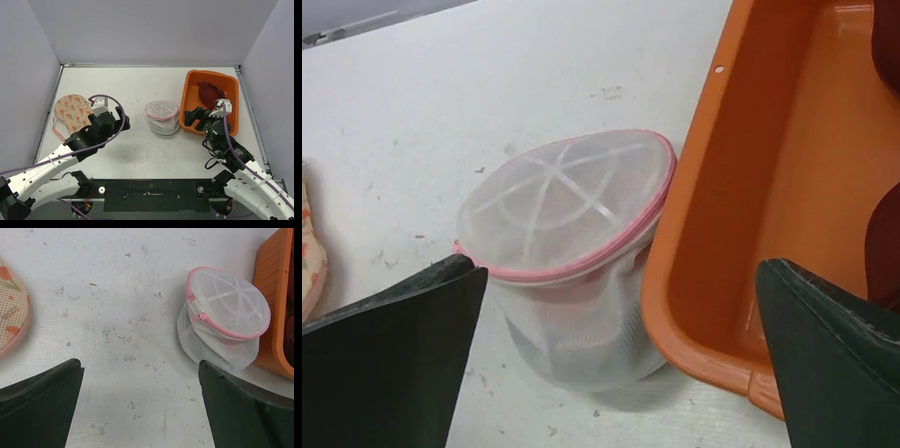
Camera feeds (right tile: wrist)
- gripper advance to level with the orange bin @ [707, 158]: 5.4 in.
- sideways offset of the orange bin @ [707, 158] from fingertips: 2.1 in to the right.
